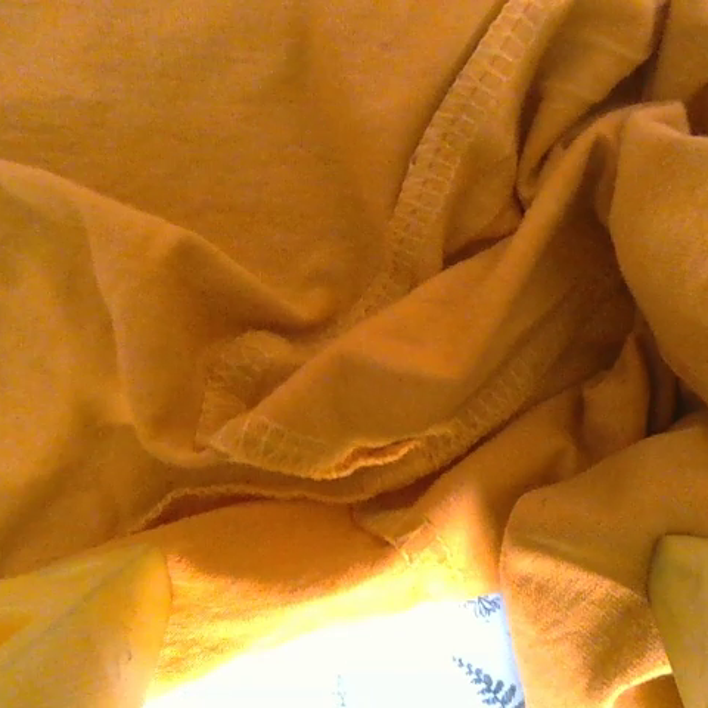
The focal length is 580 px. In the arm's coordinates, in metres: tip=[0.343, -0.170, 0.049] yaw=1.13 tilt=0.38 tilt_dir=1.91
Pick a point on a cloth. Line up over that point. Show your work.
Cloth: at (294, 261)
Going straight down, the gripper lands at: (385, 519)
Error right in the image ≈ -0.014 m
Error up in the image ≈ 0.049 m
Image right, in the arm's axes = (cos(yaw), sin(yaw)) = (cos(1.13), sin(1.13)) = (0.427, 0.904)
Image up, in the arm's axes = (-sin(yaw), cos(yaw)) = (-0.904, 0.427)
Move = error right × image right + error up × image up = -0.014 × (0.427, 0.904) + 0.049 × (-0.904, 0.427) = (-0.050, 0.008) m
New position = tip + move = (0.343, -0.170) + (-0.050, 0.008) = (0.293, -0.162) m
Length of the move = √((-0.050)² + 0.008²) = 0.051 m
Already lined up (within 0.02 m)? 0.051 ≥ 0.02, so no
